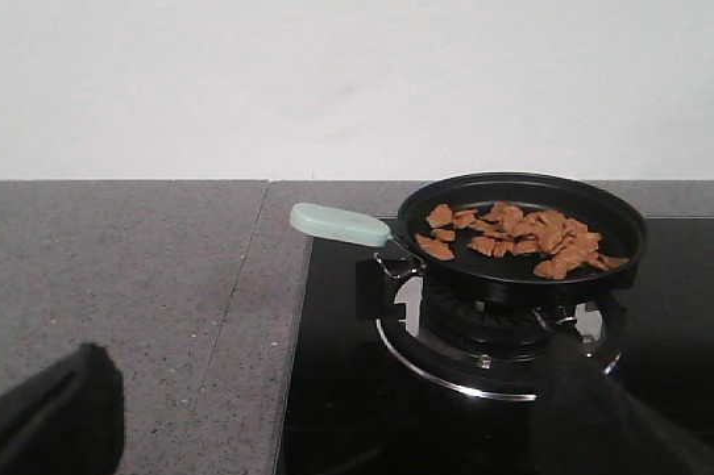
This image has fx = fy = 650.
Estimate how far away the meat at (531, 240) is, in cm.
45.2
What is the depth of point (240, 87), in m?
0.670
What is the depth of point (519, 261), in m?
0.440
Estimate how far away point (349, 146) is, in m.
0.703
